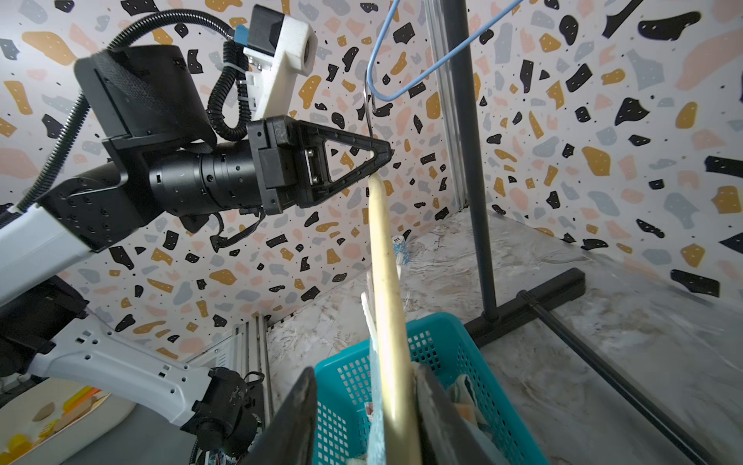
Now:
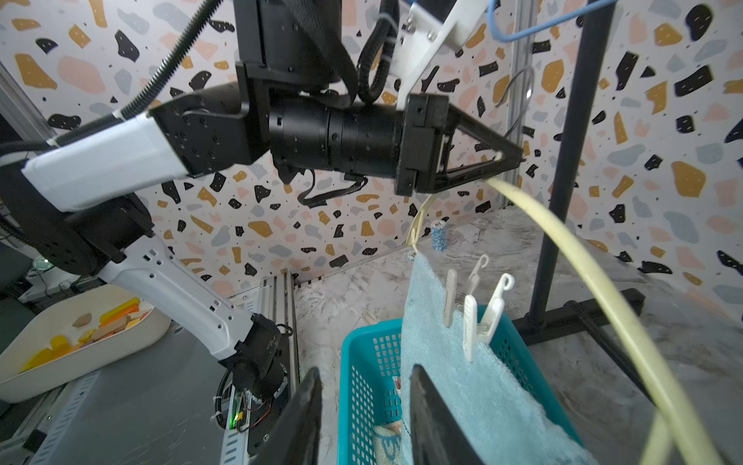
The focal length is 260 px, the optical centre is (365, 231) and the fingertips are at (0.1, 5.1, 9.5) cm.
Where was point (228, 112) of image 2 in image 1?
[109, 184]
